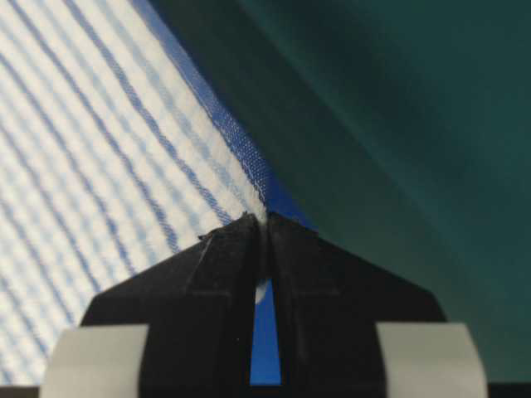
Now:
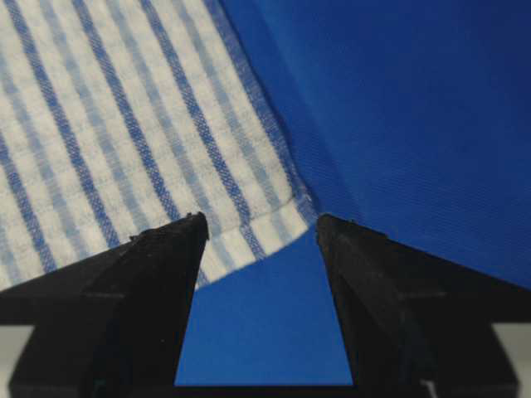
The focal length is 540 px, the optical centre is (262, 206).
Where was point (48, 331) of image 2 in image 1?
on the gripper
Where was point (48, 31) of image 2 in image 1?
out of view
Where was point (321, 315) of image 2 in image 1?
out of view
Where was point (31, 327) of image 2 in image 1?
on the gripper
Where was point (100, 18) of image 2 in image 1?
out of view
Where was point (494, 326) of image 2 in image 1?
on the gripper
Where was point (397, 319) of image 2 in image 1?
on the gripper
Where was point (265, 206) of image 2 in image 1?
out of view
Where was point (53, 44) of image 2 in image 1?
out of view
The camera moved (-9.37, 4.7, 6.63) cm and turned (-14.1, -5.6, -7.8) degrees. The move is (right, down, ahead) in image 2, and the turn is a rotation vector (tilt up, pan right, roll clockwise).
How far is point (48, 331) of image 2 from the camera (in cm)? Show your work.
Match in image 1: it moves with the camera, so can't triangulate
Depth: about 7.8 cm
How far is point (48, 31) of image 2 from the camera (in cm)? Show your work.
Match in image 1: out of view, so can't triangulate
Depth: about 24.0 cm
